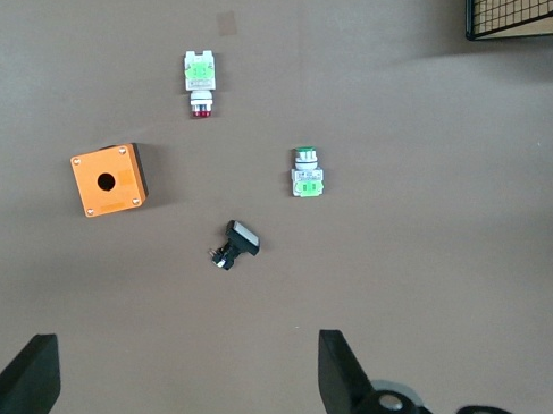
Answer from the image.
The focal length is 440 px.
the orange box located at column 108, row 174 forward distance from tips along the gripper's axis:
384 millimetres.
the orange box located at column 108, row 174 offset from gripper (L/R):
127 millimetres to the left.
